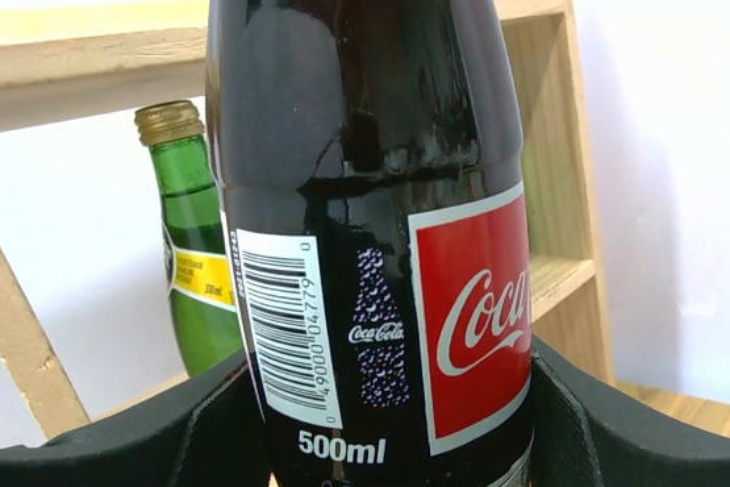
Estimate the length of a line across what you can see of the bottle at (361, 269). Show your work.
True span: about 5.6 cm
Opposite edges: (234, 277), (528, 260)
Span in pixels = sqrt((528 - 234)^2 + (277 - 260)^2) = 294 px
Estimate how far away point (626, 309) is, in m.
0.651
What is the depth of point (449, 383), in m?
0.093
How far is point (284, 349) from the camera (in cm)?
9.2
